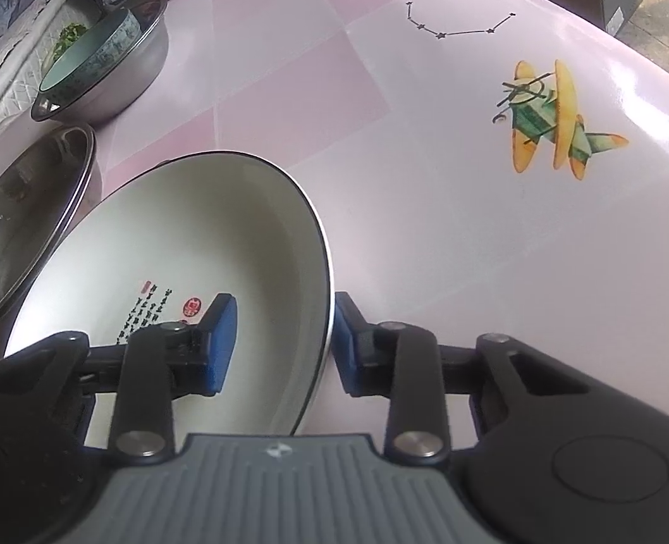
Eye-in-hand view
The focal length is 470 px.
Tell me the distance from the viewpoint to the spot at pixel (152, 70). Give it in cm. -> 35.6 cm
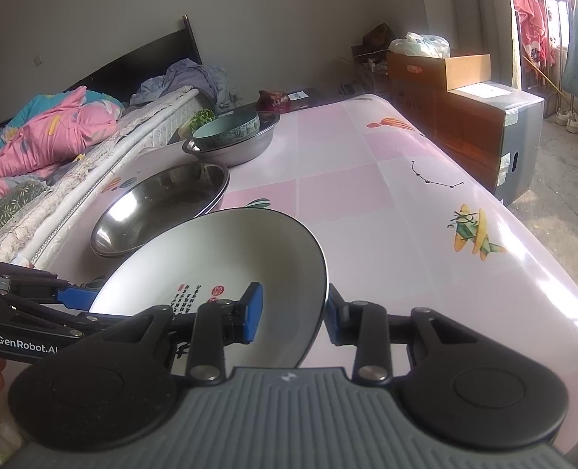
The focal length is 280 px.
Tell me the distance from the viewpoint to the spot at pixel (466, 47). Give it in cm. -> 102.3 cm
